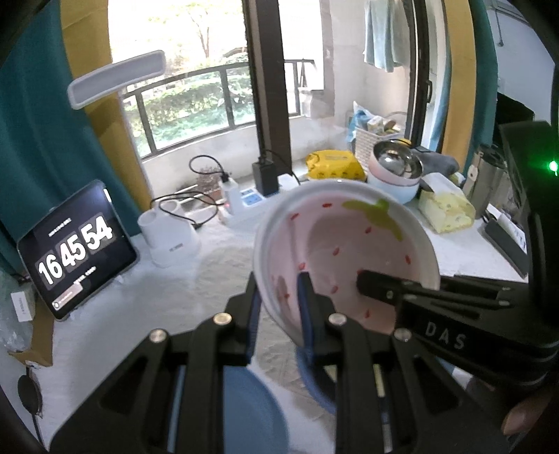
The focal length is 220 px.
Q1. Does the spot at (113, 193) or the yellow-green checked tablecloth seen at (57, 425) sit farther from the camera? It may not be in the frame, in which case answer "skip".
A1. skip

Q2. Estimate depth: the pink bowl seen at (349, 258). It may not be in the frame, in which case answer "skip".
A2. 16.5 cm

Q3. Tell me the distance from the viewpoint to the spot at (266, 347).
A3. 23.6 cm

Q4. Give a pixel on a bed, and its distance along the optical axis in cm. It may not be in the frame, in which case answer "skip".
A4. skip

